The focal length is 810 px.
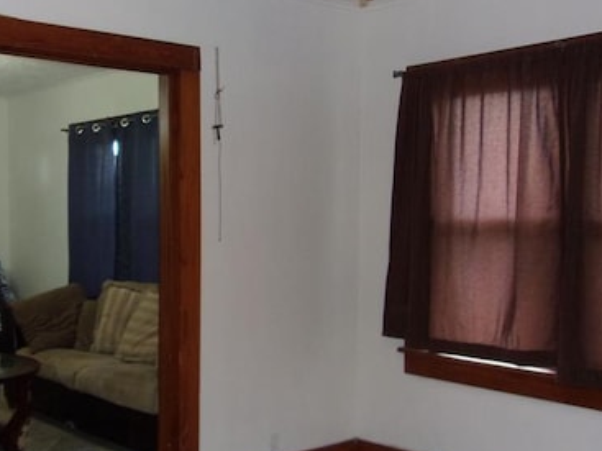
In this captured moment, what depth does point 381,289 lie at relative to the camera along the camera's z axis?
4.30m

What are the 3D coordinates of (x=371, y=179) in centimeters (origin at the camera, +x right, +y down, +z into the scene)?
(37, -24, 435)

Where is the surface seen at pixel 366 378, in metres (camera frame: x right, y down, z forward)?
(0.35, 0.82, 4.37)

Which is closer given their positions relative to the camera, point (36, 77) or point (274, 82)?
point (274, 82)

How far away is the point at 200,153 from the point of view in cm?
371

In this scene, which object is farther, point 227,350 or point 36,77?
point 36,77

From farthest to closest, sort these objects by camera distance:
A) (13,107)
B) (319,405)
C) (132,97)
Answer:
1. (13,107)
2. (132,97)
3. (319,405)

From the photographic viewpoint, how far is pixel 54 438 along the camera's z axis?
474cm

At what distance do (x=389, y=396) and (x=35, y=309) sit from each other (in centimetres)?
275

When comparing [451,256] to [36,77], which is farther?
[36,77]

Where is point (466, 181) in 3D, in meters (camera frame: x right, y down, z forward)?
(0.76, -0.20, 3.84)

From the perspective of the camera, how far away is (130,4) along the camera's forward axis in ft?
11.4

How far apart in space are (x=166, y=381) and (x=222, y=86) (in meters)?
1.39

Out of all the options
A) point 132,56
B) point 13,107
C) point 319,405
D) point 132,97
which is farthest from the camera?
point 13,107

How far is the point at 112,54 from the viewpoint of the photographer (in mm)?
3384

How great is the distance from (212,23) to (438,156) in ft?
4.05

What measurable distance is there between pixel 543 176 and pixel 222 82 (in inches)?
58.5

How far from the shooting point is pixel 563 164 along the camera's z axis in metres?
3.48

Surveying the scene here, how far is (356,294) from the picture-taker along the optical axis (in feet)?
14.5

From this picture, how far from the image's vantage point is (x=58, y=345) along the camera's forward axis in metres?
5.51

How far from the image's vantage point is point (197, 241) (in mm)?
3684

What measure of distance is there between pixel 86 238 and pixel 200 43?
2.86m

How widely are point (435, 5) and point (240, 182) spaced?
129 cm
